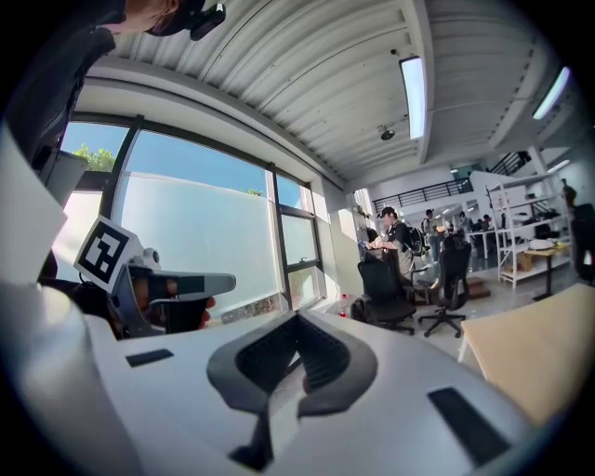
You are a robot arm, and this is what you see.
Q: How far from the camera would you say the spot at pixel (x=399, y=319) is?
A: 1.14 meters
Q: Camera distance of the spot at pixel (x=358, y=306)?
A: 1.78 meters
Q: How far is the spot at pixel (x=378, y=313) from me, looking through this camera?
A: 1.31 meters
